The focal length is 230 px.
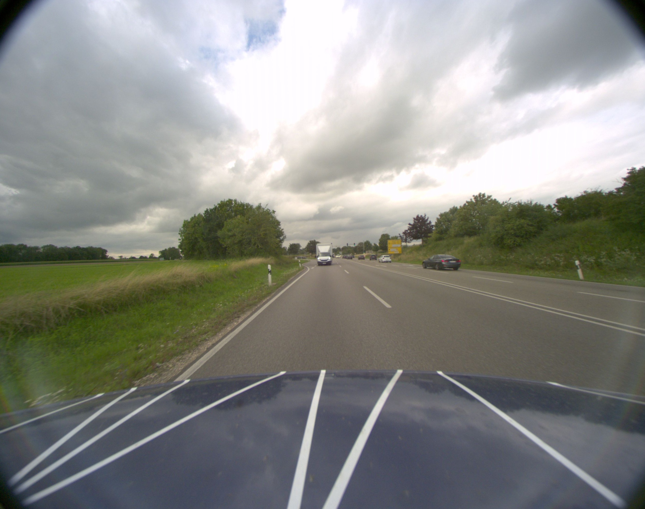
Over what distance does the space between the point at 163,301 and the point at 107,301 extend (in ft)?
5.77

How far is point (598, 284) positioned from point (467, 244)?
76.2ft

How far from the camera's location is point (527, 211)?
21675mm

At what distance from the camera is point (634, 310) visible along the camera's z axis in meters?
6.24

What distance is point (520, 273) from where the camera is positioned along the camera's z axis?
16160 mm

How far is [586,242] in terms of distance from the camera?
16.4 meters

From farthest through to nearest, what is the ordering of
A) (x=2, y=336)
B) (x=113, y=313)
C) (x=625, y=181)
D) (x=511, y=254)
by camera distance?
(x=511, y=254)
(x=625, y=181)
(x=113, y=313)
(x=2, y=336)

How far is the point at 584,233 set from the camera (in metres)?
17.1

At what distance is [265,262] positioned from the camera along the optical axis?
77.6ft

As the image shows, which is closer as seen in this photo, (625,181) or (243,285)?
(243,285)

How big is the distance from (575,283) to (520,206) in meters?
13.3

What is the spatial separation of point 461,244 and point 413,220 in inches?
682

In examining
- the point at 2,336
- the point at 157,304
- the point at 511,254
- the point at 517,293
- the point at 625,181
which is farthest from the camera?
the point at 511,254

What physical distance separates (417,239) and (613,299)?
152ft

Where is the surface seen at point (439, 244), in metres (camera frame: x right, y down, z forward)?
(21.22, -2.24, 41.43)

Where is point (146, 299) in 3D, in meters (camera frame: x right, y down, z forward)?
(-5.68, 1.35, 7.26)

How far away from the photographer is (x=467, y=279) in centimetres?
1354

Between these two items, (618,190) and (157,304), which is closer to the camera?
(157,304)

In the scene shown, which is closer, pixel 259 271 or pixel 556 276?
pixel 556 276

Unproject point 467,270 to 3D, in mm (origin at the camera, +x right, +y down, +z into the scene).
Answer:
(13261, 1200, 20883)

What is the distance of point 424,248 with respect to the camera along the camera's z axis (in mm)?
47698

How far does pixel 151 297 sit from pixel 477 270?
2370cm

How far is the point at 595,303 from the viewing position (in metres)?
7.02
